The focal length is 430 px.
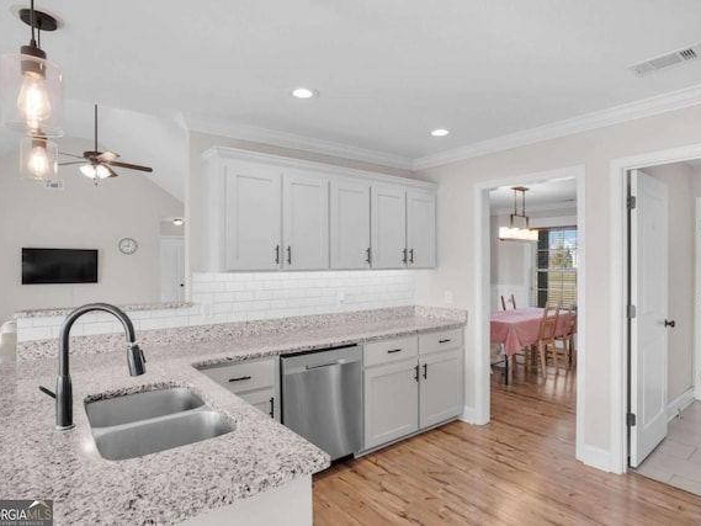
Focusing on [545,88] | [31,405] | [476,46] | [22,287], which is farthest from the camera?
[22,287]

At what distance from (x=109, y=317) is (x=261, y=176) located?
1394 millimetres

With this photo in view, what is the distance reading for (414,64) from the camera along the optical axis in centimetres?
227

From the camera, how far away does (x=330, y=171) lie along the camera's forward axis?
3547 millimetres

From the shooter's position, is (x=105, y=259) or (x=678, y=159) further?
(x=105, y=259)

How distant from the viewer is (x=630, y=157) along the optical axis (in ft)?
9.34

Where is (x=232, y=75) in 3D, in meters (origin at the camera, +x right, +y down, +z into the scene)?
(-0.66, -1.06, 2.44)

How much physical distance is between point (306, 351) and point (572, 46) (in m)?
2.37

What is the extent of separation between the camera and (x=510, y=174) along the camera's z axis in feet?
11.8

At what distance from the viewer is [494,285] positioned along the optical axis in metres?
8.34

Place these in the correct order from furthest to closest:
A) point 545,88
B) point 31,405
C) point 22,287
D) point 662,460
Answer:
point 22,287 → point 662,460 → point 545,88 → point 31,405

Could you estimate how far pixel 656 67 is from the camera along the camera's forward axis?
225 cm

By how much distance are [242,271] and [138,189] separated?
5.90 m

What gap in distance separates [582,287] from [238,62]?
2.76 meters

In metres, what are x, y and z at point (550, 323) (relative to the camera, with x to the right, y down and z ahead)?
(2.68, 0.81, 5.61)

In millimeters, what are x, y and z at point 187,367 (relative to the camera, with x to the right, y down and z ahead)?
(-867, 561, 2321)

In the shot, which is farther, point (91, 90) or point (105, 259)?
point (105, 259)

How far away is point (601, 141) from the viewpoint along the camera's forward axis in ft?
9.84

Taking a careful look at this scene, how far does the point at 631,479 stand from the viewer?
2806 mm

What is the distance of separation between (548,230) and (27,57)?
7696mm

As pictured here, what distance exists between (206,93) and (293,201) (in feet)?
3.23

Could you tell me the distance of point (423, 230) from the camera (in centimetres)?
416
